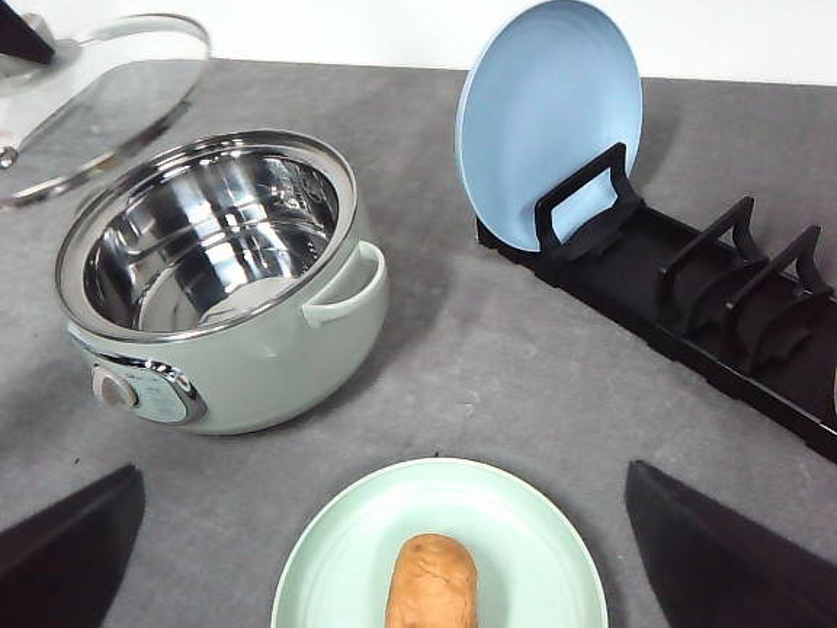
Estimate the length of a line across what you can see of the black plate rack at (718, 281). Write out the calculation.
True span ≈ 12.9 cm
Edge pixels: (653, 348), (746, 197)
Span in pixels = √((746 − 653)² + (348 − 197)²) = 177 px
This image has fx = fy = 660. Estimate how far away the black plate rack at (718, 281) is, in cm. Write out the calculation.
Depth = focal length × true span ÷ span in pixels = 660 × 12.9 ÷ 177 = 48.1 cm
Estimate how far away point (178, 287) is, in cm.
56.6
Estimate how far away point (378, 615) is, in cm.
41.4
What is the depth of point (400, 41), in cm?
85.4
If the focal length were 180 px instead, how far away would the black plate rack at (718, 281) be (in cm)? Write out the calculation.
Depth = focal length × true span ÷ span in pixels = 180 × 12.9 ÷ 177 = 13.1 cm
